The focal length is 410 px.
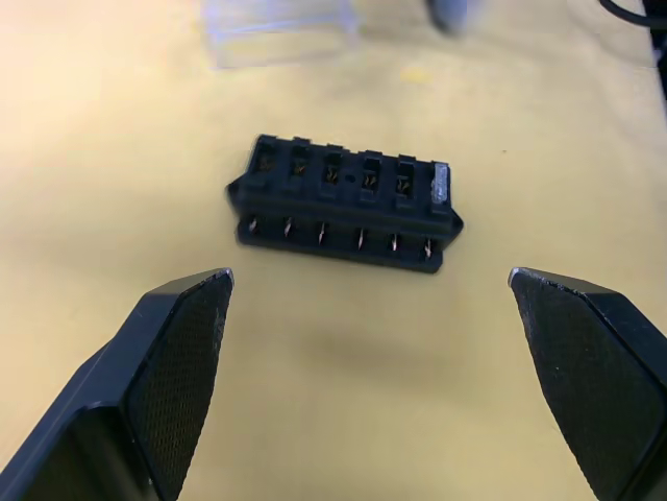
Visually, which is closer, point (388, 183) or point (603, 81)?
point (388, 183)

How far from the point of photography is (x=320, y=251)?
173 millimetres

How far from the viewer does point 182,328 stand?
0.071m

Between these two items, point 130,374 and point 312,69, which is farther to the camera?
point 312,69

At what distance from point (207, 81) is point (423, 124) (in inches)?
4.87

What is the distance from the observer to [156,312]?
0.227 ft

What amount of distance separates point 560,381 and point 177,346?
2.91 inches

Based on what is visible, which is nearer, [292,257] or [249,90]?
[292,257]

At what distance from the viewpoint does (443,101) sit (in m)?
0.237

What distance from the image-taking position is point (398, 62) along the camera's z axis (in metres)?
0.253

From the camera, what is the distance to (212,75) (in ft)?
0.768

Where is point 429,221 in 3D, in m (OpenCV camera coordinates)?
(0.039, -0.010, 0.161)

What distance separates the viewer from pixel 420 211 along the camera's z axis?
163 mm

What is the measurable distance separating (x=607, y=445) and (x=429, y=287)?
11.0 cm

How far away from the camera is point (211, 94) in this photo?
0.226m

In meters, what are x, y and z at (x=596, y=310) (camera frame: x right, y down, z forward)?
(0.047, 0.011, 0.071)
